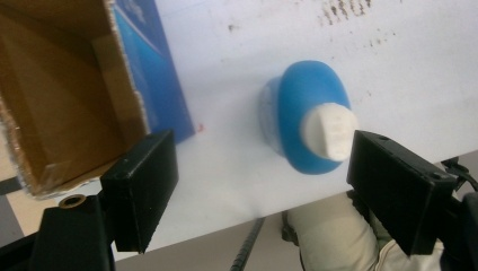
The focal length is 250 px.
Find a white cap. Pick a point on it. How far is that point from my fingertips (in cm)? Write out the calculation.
Where the fingertips would meet: at (260, 151), depth ≈ 11.4 cm
White cap: at (329, 127), depth ≈ 13.7 cm
Forward = object depth - fingertip depth = 13.7 - 11.4 = 2.3 cm
Right of the fingertips ≈ 4.1 cm
Down from the fingertips ≈ -1.2 cm
Distance = sqrt(forward^2 + right^2 + down^2) = sqrt(2.3^2 + 4.1^2 + (-1.2)^2) = 4.9 cm
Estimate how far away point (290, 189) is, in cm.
34.4
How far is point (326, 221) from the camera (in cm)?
47.3
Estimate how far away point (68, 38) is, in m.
0.265
